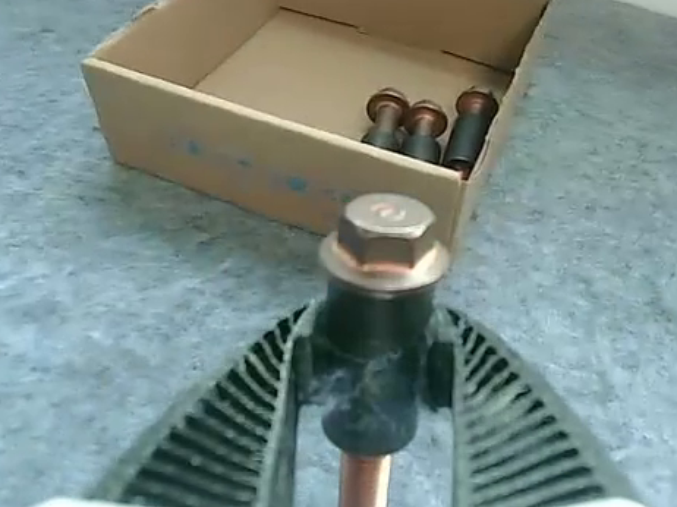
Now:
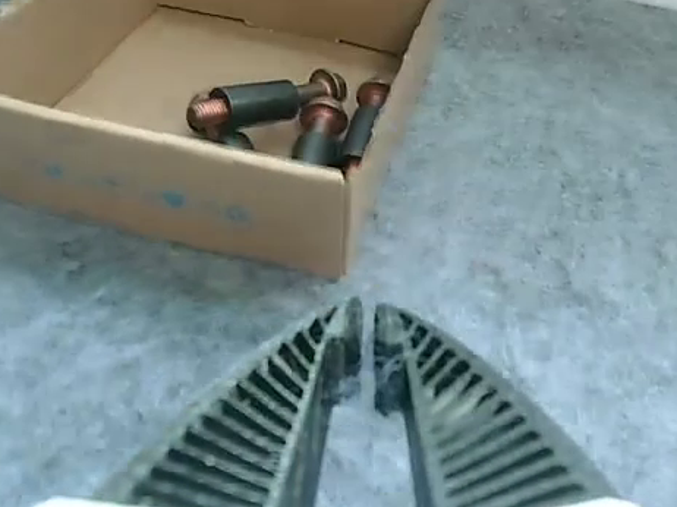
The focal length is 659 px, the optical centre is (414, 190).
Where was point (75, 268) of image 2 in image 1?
[205, 240]
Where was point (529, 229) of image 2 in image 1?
[621, 244]
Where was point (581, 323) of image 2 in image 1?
[668, 338]
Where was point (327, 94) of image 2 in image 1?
[431, 99]
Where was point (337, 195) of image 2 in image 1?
[452, 195]
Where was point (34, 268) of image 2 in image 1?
[169, 237]
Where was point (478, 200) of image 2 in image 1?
[572, 212]
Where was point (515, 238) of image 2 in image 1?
[606, 251]
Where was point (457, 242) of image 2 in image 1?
[551, 250]
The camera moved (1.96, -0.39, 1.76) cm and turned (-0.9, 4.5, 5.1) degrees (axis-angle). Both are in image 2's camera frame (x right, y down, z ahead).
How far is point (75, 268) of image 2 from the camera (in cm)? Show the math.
Match in image 1: (205, 240)
Lens distortion: small
Corrected for the turn = (205, 240) rotated by (0.9, -4.5, -5.1) degrees = (152, 252)
Disparity in x = 152 - 75 = 77 px
Pixels from centre = 152 - 414 = -262 px
Depth = (focal length * move right - pixels from centre * move ahead) / disparity = (659 * 1.96 - (-262) * 1.76) / 77 = (1291.64 - (-461.12)) / 77 = 1752.76 / 77 = 22.8 cm
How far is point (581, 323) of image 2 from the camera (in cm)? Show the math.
Match in image 1: (668, 338)
Lens distortion: small
Corrected for the turn = (668, 338) rotated by (0.9, -4.5, -5.1) degrees = (621, 303)
Disparity in x = 621 - 581 = 40 px
Pixels from centre = 621 - 414 = 207 px
Depth = (focal length * move right - pixels from centre * move ahead) / disparity = (659 * 1.96 - 207 * 1.76) / 40 = (1291.64 - 364.32) / 40 = 927.32 / 40 = 23.2 cm
